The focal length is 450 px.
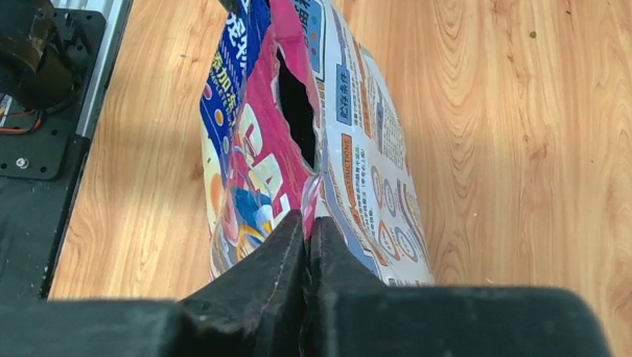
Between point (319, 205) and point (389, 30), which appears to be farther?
point (389, 30)

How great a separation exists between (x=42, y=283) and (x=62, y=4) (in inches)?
12.37

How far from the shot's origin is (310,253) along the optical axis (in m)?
0.109

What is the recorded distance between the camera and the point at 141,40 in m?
0.505

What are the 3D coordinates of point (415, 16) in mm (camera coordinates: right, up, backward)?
(115, 188, -510)

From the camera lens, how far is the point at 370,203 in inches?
8.90

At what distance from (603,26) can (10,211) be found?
0.669m

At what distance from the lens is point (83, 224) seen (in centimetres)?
44.2

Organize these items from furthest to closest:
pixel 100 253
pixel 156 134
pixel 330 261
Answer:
pixel 156 134 → pixel 100 253 → pixel 330 261

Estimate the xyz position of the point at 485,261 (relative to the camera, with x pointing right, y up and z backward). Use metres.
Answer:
(0.163, -0.080, -0.426)

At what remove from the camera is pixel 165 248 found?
434mm

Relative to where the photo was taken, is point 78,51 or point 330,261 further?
point 78,51

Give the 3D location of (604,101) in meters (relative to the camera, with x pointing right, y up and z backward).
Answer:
(0.315, 0.084, -0.475)

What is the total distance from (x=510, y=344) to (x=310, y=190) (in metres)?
0.120

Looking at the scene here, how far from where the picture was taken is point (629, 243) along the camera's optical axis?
0.429 m

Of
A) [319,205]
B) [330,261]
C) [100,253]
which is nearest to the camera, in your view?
[330,261]

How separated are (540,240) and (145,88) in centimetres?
43.7

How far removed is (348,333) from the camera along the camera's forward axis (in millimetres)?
32

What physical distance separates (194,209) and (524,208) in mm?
328

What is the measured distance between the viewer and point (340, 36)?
0.765ft

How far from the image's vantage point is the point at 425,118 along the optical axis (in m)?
0.472

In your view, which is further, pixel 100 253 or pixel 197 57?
pixel 197 57

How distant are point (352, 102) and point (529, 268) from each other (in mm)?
295
